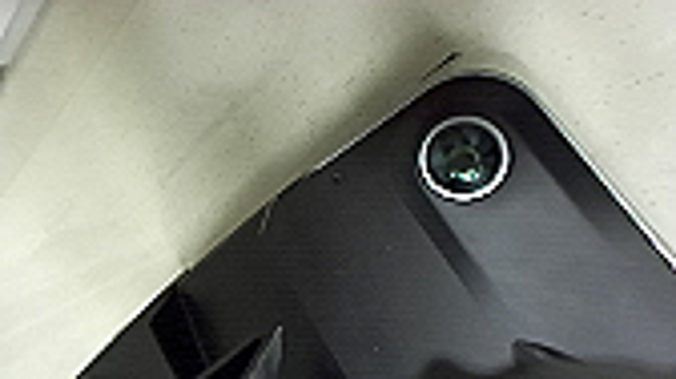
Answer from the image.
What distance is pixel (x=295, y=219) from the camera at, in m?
Close to 0.307 m.
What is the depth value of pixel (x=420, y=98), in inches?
Its depth is about 9.7 in.
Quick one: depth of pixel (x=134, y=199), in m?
About 0.772 m.
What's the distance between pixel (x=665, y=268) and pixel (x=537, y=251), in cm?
~6.4 cm
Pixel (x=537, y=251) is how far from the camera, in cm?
Roughly 23.1 cm.
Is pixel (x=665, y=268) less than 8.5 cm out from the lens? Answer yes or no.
No.
